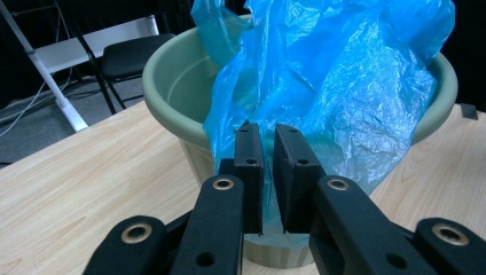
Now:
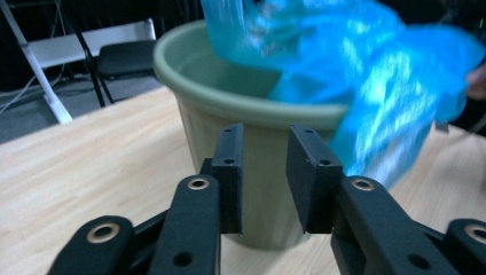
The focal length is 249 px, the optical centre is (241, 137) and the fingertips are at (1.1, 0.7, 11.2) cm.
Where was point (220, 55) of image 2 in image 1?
[217, 62]
